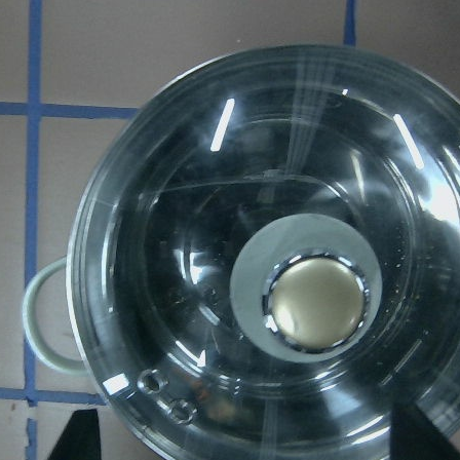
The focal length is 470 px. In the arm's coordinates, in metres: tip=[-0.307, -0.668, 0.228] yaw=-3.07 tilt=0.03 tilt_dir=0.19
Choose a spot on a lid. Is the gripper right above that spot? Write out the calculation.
Lid: at (297, 261)
Spot straight below the gripper: (228, 287)
Gap right in the picture ≈ 0.024 m
Gap up in the picture ≈ 0.048 m
Picture right, in the arm's axes = (cos(yaw), sin(yaw)) = (cos(-3.07), sin(-3.07)) = (-0.997, -0.072)
Picture up, in the arm's axes = (-sin(yaw), cos(yaw)) = (0.072, -0.997)
Move = gap right × picture right + gap up × picture up = 0.024 × (-0.997, -0.072) + 0.048 × (0.072, -0.997) = (-0.020, -0.050) m
Target = tip + move = (-0.307, -0.668) + (-0.020, -0.050) = (-0.327, -0.718) m
Distance to move = √((-0.020)² + (-0.050)²) = 0.054 m
Lined up (within 0.02 m)? 0.054 ≥ 0.02, so no
